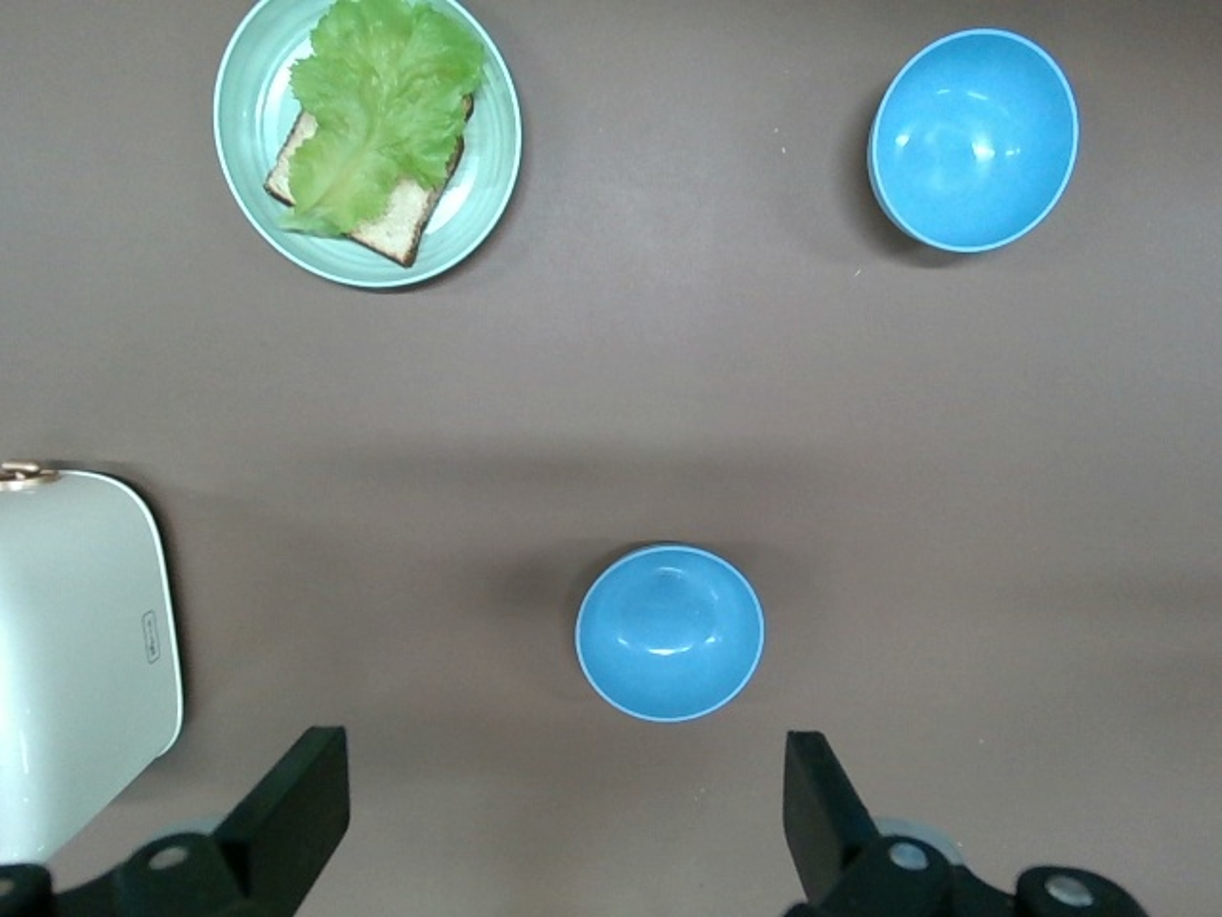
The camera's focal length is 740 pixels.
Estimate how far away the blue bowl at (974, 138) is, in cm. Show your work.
Actual size ≈ 13.1 cm
Opposite edges: (883, 103), (1067, 177)
Size in pixels = √((1067 − 883)² + (177 − 103)²) = 198 px
Distance from the camera = focal length × actual size / size in pixels = 740 × 13.1 / 198 = 49.0 cm
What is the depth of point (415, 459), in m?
0.548
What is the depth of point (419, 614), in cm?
57.2
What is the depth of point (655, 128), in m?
0.507
